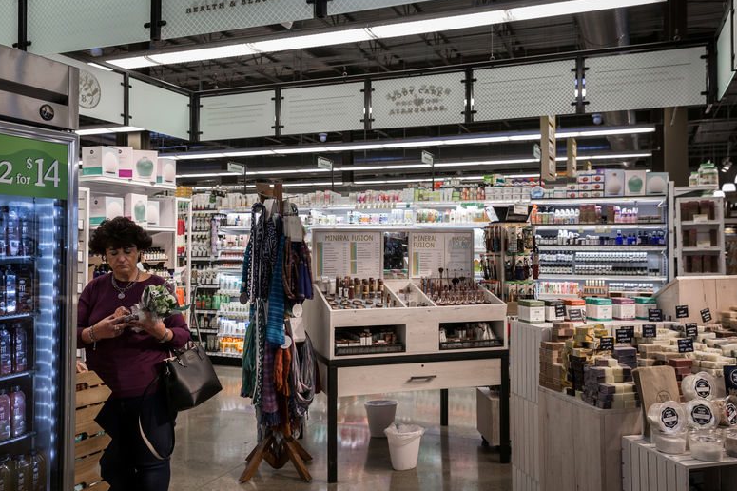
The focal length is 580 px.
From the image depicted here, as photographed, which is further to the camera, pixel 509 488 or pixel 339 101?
pixel 339 101

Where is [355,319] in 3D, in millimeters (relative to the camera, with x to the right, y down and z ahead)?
(-107, 591, 4679)

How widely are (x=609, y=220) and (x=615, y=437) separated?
6514 millimetres

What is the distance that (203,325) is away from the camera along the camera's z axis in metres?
9.83

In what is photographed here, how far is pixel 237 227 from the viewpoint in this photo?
995 cm

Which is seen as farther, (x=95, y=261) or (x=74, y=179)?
(x=95, y=261)

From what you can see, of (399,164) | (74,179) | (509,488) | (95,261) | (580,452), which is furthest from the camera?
(399,164)

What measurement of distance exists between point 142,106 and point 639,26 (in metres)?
9.49

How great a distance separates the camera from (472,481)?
4515mm

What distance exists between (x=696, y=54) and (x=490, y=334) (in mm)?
3386

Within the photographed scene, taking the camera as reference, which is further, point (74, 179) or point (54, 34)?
point (54, 34)

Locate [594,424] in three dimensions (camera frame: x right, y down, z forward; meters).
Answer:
(1.19, 0.94, 3.05)

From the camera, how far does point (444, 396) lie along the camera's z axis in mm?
5924

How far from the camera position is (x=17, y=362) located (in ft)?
7.98

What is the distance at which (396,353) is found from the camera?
4.76 metres

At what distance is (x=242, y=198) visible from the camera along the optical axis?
10471 millimetres

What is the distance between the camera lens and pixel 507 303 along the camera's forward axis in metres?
5.91

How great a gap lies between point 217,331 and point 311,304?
4806mm

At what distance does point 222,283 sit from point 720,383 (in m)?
7.82

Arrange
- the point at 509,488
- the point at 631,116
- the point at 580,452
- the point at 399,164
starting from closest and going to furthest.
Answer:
the point at 580,452, the point at 509,488, the point at 631,116, the point at 399,164

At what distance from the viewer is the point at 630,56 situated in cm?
579

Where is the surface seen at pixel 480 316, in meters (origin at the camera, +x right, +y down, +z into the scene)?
(0.97, 0.61, 5.03)

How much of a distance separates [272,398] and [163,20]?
3.20m
